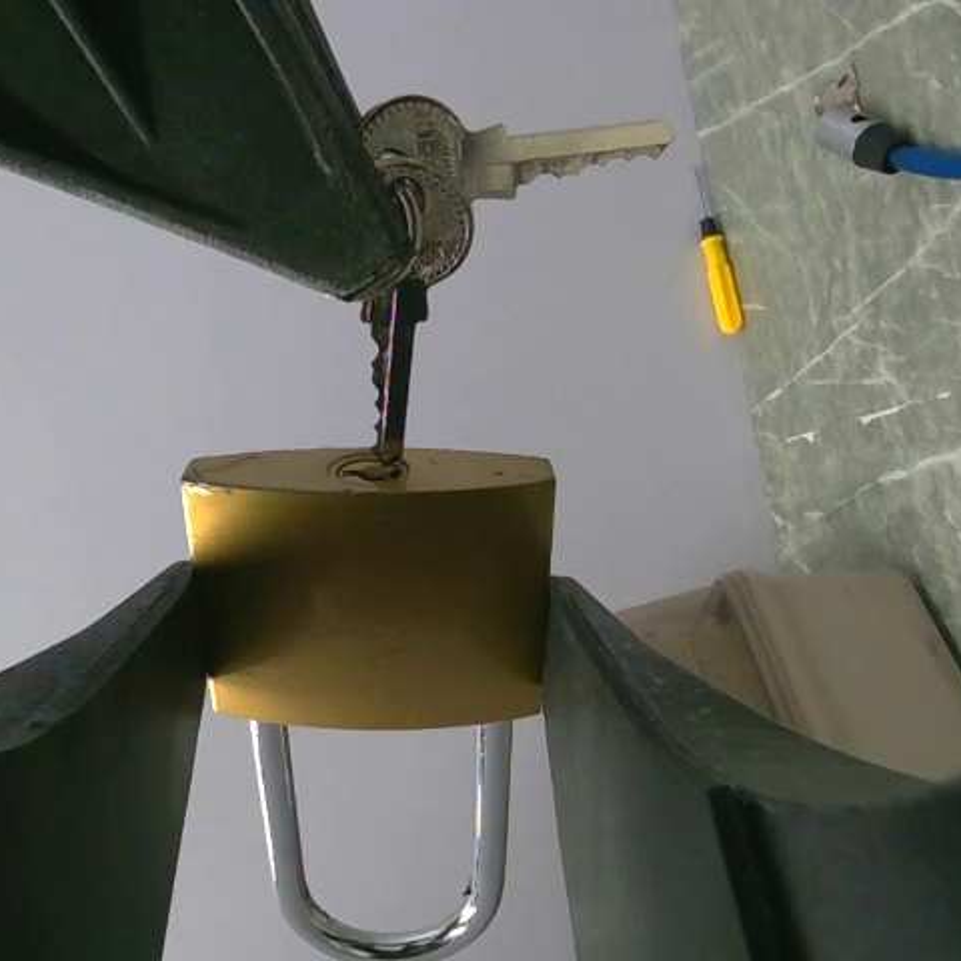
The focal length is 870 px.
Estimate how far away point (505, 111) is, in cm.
73.9
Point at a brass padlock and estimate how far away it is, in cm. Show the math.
Position in the image: (367, 579)
Endpoints: (194, 592), (546, 587)
Size in the image = √((546 − 194)² + (592 − 587)²) = 352 px
True size ≈ 5.4 cm
Distance = focal length × true size ÷ size in the image = 870 × 5.4 ÷ 352 = 13.3 cm
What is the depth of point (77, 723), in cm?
8.2
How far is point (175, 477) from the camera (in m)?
0.684
